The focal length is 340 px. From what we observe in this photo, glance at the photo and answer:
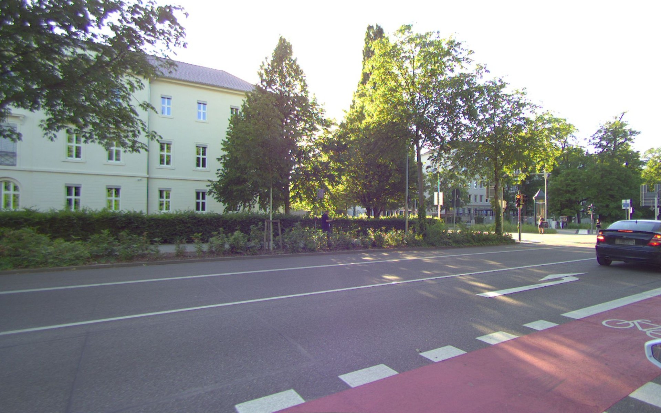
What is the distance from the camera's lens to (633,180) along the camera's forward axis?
52.2 metres

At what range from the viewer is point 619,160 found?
5165 cm

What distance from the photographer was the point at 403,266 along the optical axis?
963cm

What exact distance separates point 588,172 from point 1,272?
65017 mm

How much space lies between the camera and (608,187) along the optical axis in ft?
177

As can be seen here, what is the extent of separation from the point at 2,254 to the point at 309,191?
51.7 ft

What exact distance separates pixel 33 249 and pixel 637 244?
17.1 metres

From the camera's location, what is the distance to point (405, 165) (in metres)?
24.6

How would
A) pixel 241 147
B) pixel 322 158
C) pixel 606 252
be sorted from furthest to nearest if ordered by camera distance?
pixel 322 158
pixel 241 147
pixel 606 252

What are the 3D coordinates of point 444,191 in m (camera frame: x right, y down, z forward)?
(20.00, -2.99, 60.81)

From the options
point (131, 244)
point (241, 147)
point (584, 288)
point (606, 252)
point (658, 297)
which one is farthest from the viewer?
point (241, 147)

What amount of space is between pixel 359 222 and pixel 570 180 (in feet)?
152

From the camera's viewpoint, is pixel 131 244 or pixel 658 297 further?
pixel 131 244

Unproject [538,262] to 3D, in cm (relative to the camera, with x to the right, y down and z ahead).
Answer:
(630, 156, 1040)

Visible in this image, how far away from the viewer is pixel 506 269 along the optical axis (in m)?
8.96

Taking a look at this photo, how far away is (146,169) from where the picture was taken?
29.4 meters

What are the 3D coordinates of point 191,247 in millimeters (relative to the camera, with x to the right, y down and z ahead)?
(-5888, 1538, 14072)

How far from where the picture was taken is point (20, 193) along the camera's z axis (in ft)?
82.4

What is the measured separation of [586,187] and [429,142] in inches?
1945

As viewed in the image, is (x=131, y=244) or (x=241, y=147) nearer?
(x=131, y=244)

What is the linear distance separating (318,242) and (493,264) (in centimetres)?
760

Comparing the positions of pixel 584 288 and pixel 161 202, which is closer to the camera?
pixel 584 288

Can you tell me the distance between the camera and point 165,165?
3017 cm
